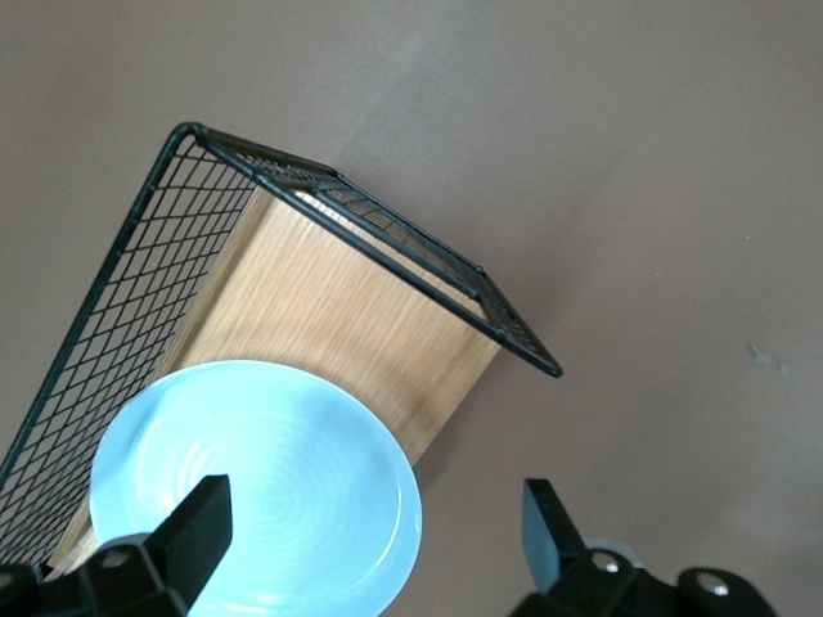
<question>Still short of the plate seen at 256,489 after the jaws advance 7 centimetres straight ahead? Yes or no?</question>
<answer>Yes.</answer>
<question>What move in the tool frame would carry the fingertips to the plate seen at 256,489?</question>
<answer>Left 7.8 centimetres, then down 5.5 centimetres, then forward 11.4 centimetres.</answer>
